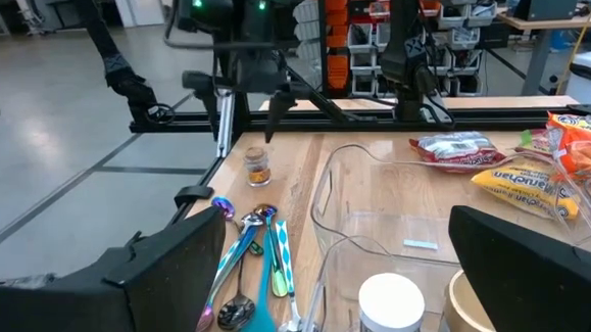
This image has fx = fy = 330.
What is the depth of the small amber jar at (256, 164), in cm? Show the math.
Physical size ≈ 6.5 cm
Edge pixels: (253, 147), (260, 185)
Size in pixels = √((260 - 253)² + (185 - 147)²) = 39 px
Distance = focal length · physical size / size in pixels = 330 · 6.5 / 39 = 55.0 cm
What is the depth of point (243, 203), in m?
0.514
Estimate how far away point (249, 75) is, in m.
0.413
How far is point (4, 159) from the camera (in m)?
2.504
